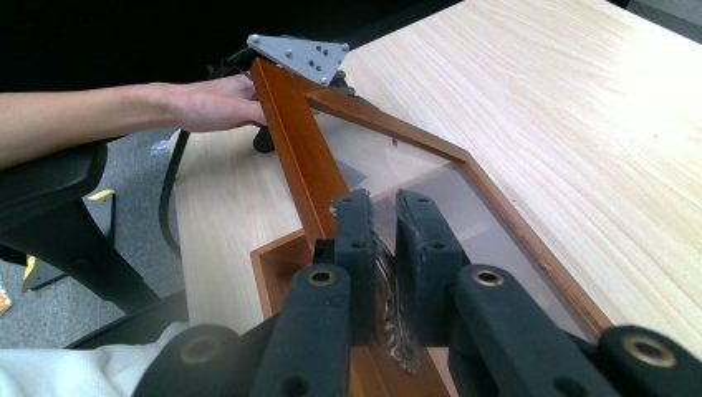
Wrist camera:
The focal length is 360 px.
**So how far is the small ornate metal clasp at (396, 343) from the spot at pixel (533, 207)? Roughly is fine. Reply in plain English.**
11 inches

**hey which is further back, the small ornate metal clasp at (396, 343) or the pale wooden table at (580, 106)
Reply in plain English.**
Farther: the pale wooden table

**What's the z-distance of the spot at pixel (615, 260) from the camera? Roughly is fine. Reply in plain English.**
Around 11 inches.

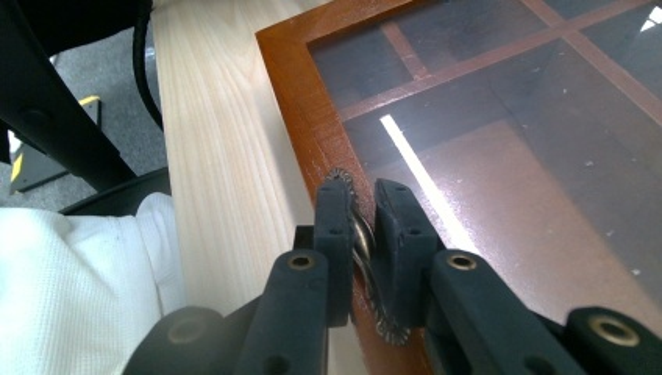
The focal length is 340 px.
**So how far is the spot at pixel (245, 241) from the spot at pixel (540, 307)? Roughly is fine. Reply in plain English.**
6 inches

**hey which is further back, the spot at pixel (158, 217) or the spot at pixel (208, 228)
Reply in plain English.**
Farther: the spot at pixel (158, 217)

**What's the z-distance of the spot at pixel (239, 232) from the camera? Roughly is fine. Reply in plain English.**
Around 8 inches.

